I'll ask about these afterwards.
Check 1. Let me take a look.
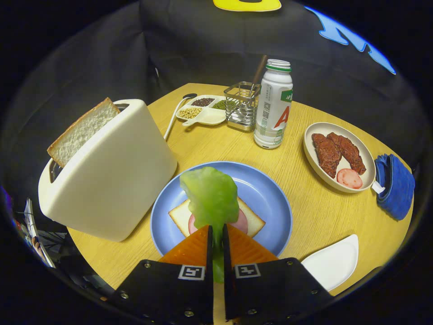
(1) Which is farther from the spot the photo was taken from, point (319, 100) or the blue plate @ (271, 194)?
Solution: Point (319, 100).
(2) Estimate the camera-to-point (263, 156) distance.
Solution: 10.6 inches.
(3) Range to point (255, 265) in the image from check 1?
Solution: 2.4 inches.
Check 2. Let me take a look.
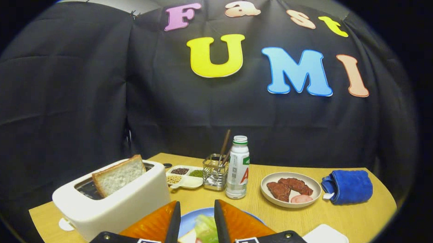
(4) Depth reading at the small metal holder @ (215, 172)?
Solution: 16.2 inches.
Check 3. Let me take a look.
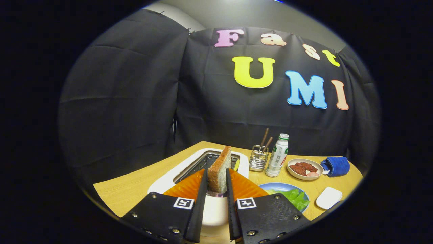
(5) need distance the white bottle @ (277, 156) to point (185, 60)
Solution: 42.1 inches.
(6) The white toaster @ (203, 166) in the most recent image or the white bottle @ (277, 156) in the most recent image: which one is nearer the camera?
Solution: The white toaster.
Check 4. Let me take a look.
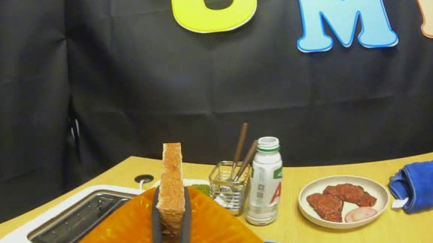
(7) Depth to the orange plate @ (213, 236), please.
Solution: 3.7 inches.
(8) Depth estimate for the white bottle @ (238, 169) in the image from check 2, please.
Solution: 13.9 inches.
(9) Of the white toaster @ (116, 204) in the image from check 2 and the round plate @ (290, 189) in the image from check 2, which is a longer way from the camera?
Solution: The round plate.
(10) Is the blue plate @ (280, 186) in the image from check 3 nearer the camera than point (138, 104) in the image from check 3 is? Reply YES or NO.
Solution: YES.
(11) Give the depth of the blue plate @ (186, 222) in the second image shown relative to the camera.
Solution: 9.2 inches.
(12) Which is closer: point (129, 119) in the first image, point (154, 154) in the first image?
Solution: Point (129, 119) in the first image.
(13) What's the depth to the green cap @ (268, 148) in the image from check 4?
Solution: 15.2 inches.
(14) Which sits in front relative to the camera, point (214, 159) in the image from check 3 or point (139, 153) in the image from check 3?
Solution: Point (214, 159) in the image from check 3.
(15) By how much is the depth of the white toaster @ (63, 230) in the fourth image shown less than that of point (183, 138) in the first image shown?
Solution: 4.4 inches.
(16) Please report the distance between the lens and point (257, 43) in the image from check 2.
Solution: 26.8 inches.
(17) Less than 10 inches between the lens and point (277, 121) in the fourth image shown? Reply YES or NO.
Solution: NO.
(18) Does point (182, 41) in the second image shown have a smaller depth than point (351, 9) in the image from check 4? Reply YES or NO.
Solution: NO.
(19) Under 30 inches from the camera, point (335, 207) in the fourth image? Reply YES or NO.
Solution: YES.
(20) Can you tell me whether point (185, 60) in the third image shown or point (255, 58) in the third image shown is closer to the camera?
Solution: Point (255, 58) in the third image shown.
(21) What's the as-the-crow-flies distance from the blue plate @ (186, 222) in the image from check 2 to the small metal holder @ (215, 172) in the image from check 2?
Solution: 7.7 inches.
